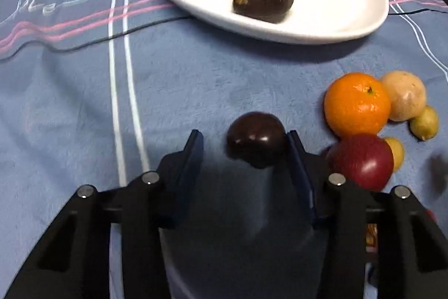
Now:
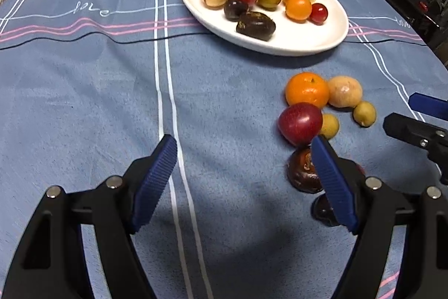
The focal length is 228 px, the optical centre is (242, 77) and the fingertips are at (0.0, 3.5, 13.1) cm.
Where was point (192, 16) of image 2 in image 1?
out of view
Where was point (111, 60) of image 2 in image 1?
[45, 87]
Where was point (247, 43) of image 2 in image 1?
[252, 29]
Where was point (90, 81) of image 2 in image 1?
[21, 128]
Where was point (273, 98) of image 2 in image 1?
[305, 119]
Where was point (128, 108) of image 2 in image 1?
[72, 178]
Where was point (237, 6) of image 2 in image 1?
out of view
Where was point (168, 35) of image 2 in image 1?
[128, 28]
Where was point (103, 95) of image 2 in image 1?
[38, 151]
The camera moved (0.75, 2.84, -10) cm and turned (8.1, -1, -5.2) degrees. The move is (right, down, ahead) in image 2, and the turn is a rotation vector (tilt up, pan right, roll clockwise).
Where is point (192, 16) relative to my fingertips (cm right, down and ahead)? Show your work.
Same point in image 1: out of view, so can't triangulate
Depth ≈ 29.3 cm
Right of the camera ≈ -6.8 cm
Down from the camera ≈ -8.2 cm
Offset = (right, down, depth) - fingertips = (-6.8, -8.2, 29.3) - (0.0, 3.5, 13.1) = (-6.8, -11.7, 16.2) cm
Between the fingers? no
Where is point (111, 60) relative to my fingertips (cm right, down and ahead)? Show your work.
Same point in image 1: (45, 87)
Lens distortion: too large to triangulate
Depth ≈ 21.1 cm
Right of the camera ≈ -13.8 cm
Down from the camera ≈ -1.8 cm
Offset = (right, down, depth) - fingertips = (-13.8, -1.8, 21.1) - (0.0, 3.5, 13.1) = (-13.8, -5.3, 8.0) cm
Between the fingers? no
